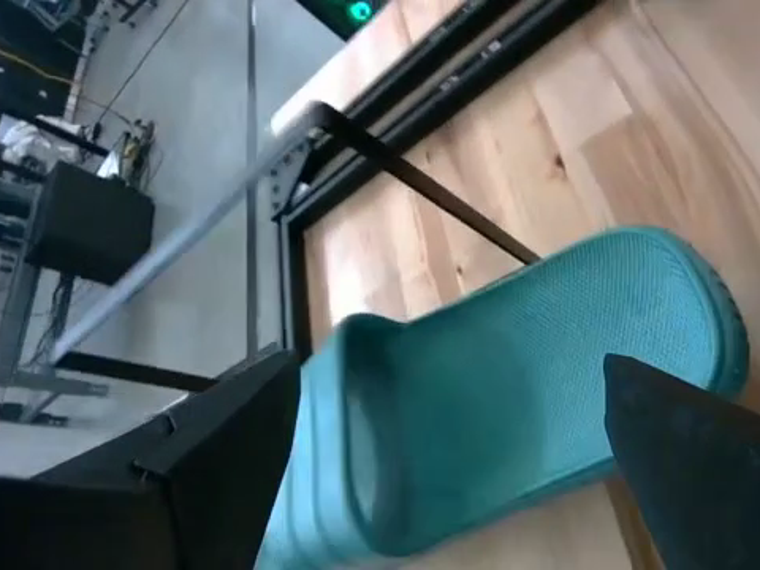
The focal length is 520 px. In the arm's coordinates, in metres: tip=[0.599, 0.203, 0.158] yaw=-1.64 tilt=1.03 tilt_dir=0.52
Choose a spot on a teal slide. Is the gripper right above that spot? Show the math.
Teal slide: pixel (539, 380)
Spot straight below the gripper: (697, 455)
Offset right in the image ≈ -0.024 m
Offset up in the image ≈ 0.020 m
Image right, in the arm's axes = (cos(yaw), sin(yaw)) = (cos(-1.64), sin(-1.64)) = (-0.069, -0.998)
Image up, in the arm's axes = (-sin(yaw), cos(yaw)) = (0.998, -0.069)
Move = offset right × image right + offset up × image up = -0.024 × (-0.069, -0.998) + 0.020 × (0.998, -0.069) = (0.022, 0.023) m
Target = tip + move = (0.599, 0.203) + (0.022, 0.023) = (0.621, 0.226) m
Distance to move = √(0.022² + 0.023²) = 0.032 m
Lined up (within 0.02 m)? 0.032 ≥ 0.02, so no
